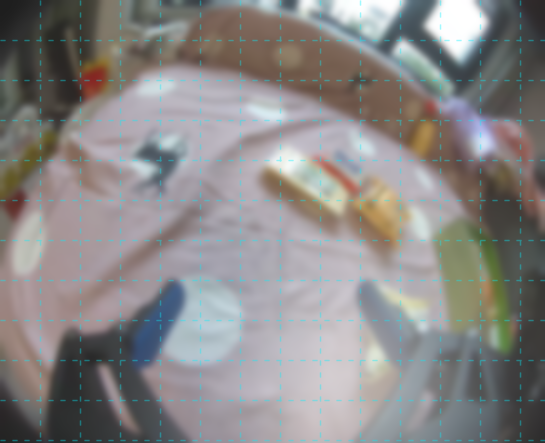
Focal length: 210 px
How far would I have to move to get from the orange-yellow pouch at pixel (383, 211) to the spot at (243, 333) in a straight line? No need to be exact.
21 cm
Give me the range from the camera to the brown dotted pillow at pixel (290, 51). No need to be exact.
Its depth is about 39 cm.
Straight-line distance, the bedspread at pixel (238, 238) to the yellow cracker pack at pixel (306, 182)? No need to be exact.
Looks like 10 cm.
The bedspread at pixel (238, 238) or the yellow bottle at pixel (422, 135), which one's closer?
The bedspread sits closer.
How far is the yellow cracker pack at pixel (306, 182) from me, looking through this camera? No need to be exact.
23 cm, roughly.
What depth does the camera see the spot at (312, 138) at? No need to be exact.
The spot at (312, 138) sits about 31 cm away.
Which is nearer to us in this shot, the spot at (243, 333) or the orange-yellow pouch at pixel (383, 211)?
The spot at (243, 333) is closer.
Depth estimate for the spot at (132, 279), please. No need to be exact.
Around 13 cm.
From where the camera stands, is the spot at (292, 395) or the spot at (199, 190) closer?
the spot at (292, 395)
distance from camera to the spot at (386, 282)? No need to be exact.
Around 21 cm.
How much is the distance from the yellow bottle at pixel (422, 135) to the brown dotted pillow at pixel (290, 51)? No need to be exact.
Approximately 45 cm.
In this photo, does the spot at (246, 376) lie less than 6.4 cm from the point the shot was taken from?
no
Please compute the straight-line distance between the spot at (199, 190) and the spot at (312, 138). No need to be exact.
Approximately 21 cm.
